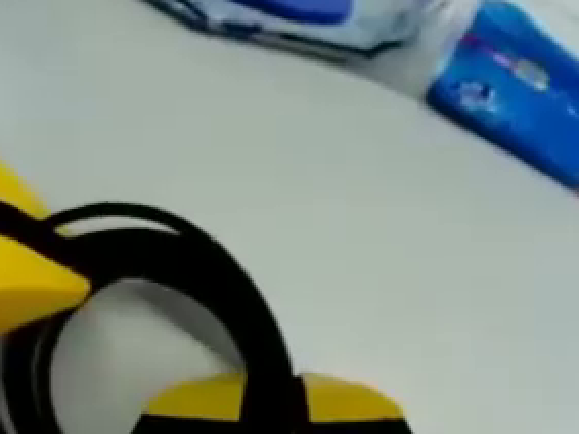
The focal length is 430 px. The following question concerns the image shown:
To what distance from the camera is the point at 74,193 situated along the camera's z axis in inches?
6.69

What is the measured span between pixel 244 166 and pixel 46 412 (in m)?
0.125

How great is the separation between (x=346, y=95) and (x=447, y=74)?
5.4cm

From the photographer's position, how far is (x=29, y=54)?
22.5 cm

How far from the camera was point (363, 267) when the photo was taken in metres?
0.159

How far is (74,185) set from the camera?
0.172 meters

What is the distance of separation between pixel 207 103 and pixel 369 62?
0.302ft

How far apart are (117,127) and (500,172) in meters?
0.182

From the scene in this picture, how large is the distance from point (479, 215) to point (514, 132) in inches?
2.05

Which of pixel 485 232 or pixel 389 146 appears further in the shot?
pixel 389 146

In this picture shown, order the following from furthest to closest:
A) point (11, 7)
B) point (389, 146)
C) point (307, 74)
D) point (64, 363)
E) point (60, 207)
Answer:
point (11, 7) → point (307, 74) → point (389, 146) → point (60, 207) → point (64, 363)

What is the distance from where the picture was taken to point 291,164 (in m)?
0.184

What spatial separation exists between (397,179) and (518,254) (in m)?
0.062

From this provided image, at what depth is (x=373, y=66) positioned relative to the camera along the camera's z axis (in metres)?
0.224

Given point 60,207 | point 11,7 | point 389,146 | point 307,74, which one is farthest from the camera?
point 11,7

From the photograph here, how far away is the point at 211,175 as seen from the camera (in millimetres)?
179

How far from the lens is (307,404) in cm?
8.8

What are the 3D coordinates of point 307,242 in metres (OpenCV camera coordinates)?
(0.007, 0.010, 0.163)

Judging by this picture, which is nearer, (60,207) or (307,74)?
(60,207)

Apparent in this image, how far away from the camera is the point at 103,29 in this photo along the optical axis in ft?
0.780

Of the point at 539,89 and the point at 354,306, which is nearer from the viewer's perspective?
the point at 354,306

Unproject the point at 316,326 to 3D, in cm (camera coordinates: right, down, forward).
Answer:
(0.9, 3.8, 14.6)

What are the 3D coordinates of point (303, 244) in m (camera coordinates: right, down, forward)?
(0.005, 0.010, 0.163)
